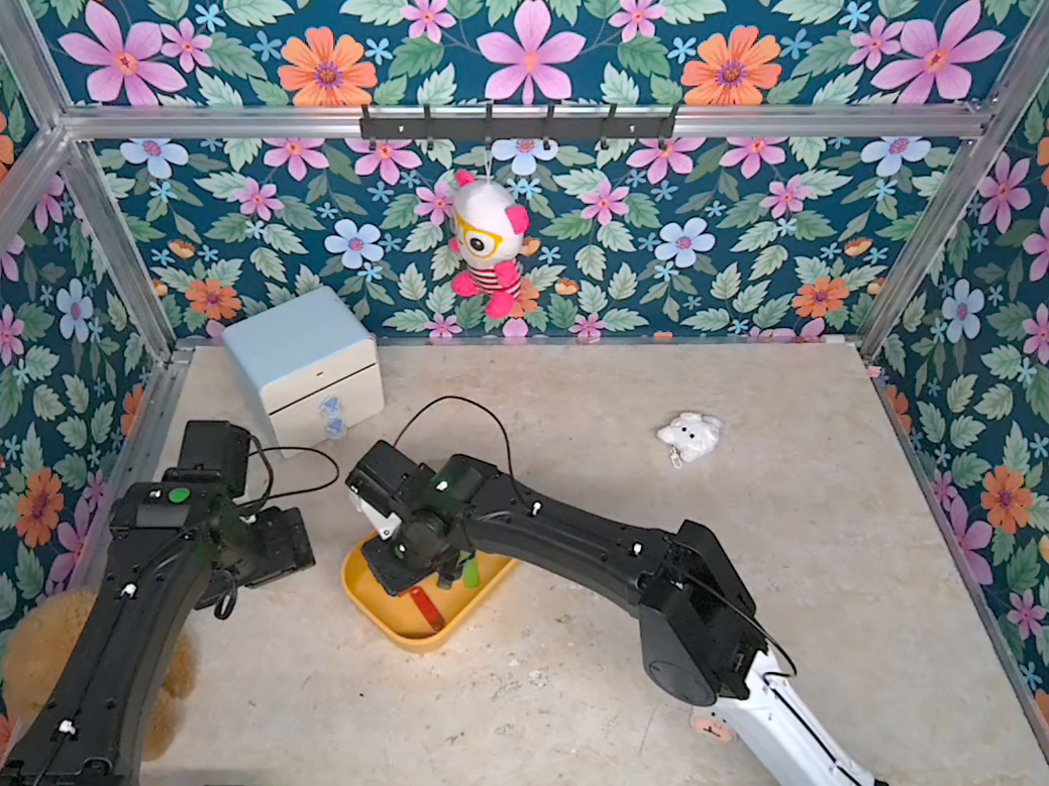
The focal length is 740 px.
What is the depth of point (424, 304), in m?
1.212
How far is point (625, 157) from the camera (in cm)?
101.3
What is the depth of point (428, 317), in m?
1.233
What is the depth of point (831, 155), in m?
1.011
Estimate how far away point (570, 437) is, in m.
1.109
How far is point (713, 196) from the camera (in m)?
1.061
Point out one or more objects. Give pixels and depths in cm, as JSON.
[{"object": "brown teddy bear", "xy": [43, 637], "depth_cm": 70.1}, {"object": "pink white hanging doll", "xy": [490, 224], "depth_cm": 98.1}, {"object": "white plush sheep toy", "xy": [692, 437], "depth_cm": 106.3}]
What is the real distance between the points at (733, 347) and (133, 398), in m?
0.992
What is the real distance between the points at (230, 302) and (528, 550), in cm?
78.4
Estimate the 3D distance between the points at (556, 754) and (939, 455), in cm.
72.6
